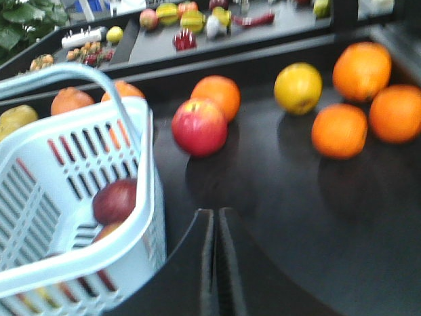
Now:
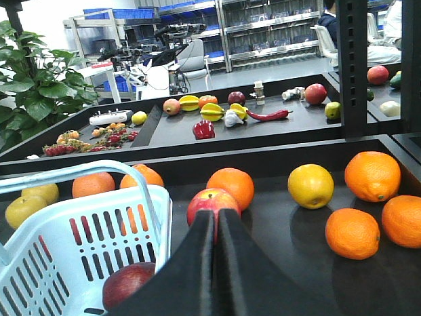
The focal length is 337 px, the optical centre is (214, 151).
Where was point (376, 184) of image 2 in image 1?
[365, 79]
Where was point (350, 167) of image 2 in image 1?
[339, 63]
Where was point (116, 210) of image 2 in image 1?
[96, 127]
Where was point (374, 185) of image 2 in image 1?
[363, 81]
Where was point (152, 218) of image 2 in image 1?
[130, 130]
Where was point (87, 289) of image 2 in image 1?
[78, 208]
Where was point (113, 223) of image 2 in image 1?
[95, 141]
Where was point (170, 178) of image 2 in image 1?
[153, 95]
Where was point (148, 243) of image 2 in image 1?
[133, 159]
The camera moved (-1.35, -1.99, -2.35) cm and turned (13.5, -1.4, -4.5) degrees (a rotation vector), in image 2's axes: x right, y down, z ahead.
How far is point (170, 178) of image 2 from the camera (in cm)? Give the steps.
Same point in image 1: (153, 95)
Lens distortion: small
Corrected for the turn = (153, 95) rotated by (-13.5, 1.4, 4.5) degrees = (164, 171)
Parallax in y = 171 − 178 = -7 px, too small to triangulate
Depth by eye ≈ 83.7 cm
